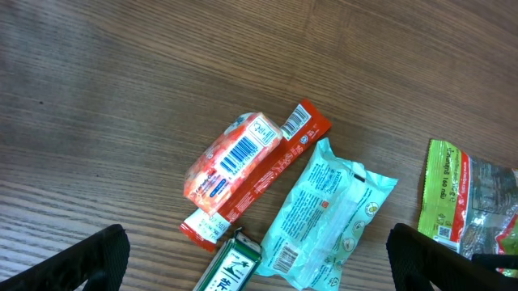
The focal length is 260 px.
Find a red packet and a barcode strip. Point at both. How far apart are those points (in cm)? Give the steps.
Red packet: pixel (306, 125), depth ≈ 22.8 cm
Barcode strip: pixel (245, 149), depth ≈ 17.2 cm
Gap in the image plane ≈ 5.3 cm
Depth gap = 22.8 − 17.2 = 5.6 cm
Straight-line distance = √(gap in the image plane² + depth gap²) = √(5.3² + 5.6²) = 7.7 cm
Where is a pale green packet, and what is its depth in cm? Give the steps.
Position in the image: (338, 193)
Edge pixels: (285, 201), (357, 241)
Size in the image = √((357 − 285)² + (241 − 201)²) = 82 px
Actual size ≈ 7.2 cm
Distance from the camera = focal length × actual size / size in the image = 260 × 7.2 / 82 = 22.8 cm
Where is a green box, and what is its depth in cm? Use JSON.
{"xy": [236, 261], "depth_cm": 20.2}
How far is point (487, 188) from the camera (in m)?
0.28
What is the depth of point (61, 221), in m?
0.20
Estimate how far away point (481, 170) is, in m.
0.28
